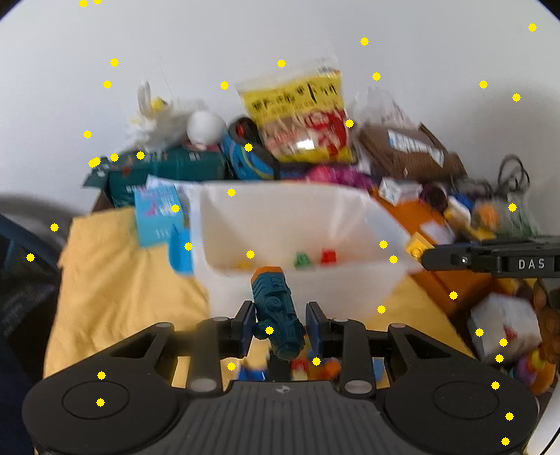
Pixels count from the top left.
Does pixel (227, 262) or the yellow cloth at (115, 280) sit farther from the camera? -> pixel (227, 262)
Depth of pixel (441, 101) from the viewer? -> 654 mm
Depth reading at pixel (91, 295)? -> 280 mm
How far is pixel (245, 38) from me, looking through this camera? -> 546 mm
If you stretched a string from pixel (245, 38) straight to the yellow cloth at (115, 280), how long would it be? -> 625 mm
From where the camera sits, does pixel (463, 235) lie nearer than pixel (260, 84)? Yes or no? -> yes
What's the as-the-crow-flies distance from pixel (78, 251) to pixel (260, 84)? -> 573 mm
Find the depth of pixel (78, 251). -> 336 mm
